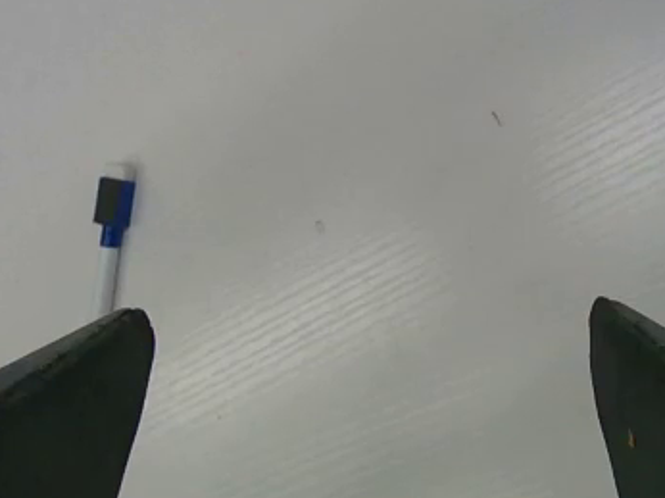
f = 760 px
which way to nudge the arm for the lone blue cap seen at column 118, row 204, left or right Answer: left
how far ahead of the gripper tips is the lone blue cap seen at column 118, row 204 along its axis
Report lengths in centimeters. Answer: 15.7
